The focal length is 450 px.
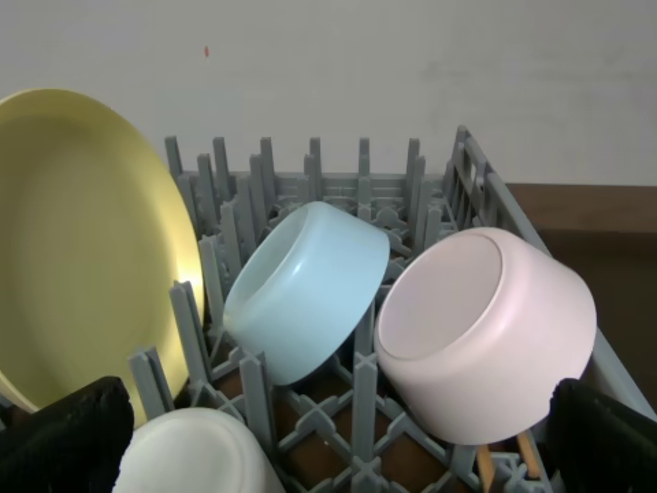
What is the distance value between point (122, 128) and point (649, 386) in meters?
0.389

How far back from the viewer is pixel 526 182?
0.596 metres

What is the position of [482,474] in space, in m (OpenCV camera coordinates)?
(0.081, 0.120, 0.231)

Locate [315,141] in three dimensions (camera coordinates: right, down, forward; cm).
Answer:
(-1.5, -11.7, 49.8)

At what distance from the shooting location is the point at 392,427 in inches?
10.05

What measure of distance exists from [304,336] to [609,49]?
0.518 metres

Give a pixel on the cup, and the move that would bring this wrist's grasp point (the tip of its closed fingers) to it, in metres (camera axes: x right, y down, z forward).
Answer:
(200,452), offset (-0.043, 0.036, 0.054)

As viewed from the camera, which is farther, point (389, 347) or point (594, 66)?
point (594, 66)

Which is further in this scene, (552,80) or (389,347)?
(552,80)

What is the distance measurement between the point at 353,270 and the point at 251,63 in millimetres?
410

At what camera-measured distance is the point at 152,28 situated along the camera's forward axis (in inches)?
21.33

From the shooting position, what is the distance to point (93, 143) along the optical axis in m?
0.267

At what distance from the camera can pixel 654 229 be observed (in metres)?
0.487

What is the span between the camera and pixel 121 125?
10.90 inches

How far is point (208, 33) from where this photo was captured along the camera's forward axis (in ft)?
1.771

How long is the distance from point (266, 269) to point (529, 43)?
44.4 cm

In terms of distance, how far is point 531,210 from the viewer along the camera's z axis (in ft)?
1.738

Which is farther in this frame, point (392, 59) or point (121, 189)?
point (392, 59)
